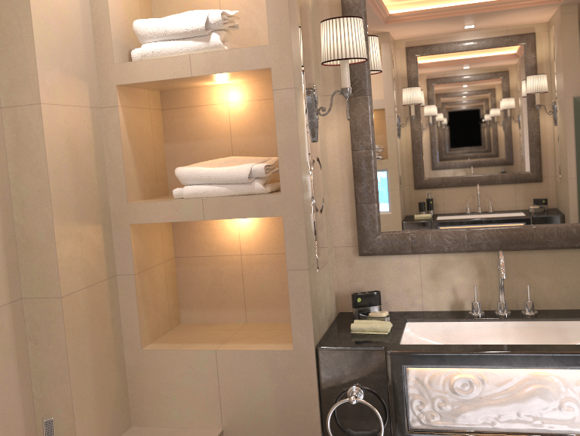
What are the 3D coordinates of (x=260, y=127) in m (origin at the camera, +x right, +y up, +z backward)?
(-0.12, 0.37, -2.75)

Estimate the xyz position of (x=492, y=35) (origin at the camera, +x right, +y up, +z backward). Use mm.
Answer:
(783, 705, -2587)

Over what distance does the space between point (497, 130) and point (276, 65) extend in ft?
3.05

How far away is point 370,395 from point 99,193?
4.04ft

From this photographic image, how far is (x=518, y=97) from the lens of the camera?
2.59m

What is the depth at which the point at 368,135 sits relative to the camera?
108 inches

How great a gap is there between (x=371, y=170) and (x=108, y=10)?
47.1 inches

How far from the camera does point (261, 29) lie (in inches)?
106

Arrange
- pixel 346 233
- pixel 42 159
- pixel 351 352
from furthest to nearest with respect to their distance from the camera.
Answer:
1. pixel 346 233
2. pixel 351 352
3. pixel 42 159

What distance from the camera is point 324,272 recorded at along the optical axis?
2.64 m

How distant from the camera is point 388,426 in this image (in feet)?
7.81

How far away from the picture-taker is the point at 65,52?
2300mm

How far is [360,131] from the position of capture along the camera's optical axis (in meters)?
2.73

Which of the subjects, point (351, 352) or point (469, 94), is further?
point (469, 94)

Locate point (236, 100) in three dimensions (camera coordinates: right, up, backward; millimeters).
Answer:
(-222, 488, -2762)

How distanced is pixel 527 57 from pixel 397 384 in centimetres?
133

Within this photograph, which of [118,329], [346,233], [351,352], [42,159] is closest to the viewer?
[42,159]

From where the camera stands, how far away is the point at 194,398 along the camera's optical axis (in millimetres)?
2553

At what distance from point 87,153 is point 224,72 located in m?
0.58

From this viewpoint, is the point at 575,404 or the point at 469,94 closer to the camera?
the point at 575,404

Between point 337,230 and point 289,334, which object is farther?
point 337,230

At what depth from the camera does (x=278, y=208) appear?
7.82 ft

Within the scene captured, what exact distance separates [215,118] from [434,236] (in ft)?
3.36
